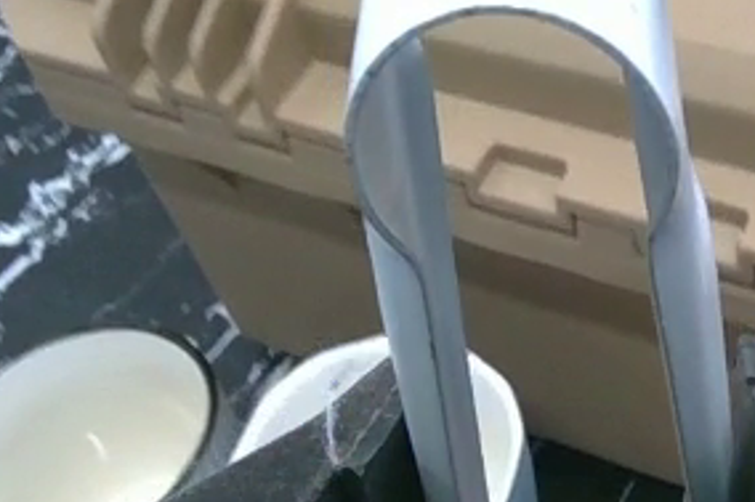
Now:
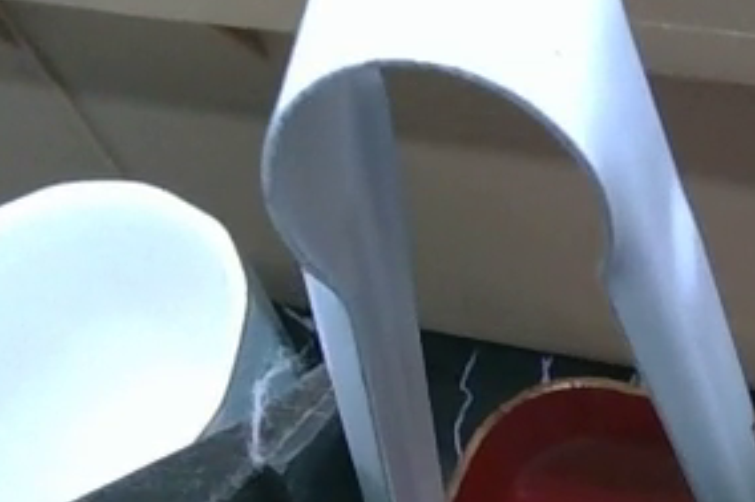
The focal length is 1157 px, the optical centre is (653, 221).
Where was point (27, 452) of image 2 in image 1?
out of view
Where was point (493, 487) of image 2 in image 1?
out of view
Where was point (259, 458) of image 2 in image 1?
on the gripper
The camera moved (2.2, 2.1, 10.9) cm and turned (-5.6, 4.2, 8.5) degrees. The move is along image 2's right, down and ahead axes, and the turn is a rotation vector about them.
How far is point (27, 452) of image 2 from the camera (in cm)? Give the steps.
Same point in image 1: out of view, so can't triangulate
Estimated depth ≈ 20.1 cm
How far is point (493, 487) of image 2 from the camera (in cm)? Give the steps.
Same point in image 1: out of view, so can't triangulate
Estimated depth ≈ 29.6 cm
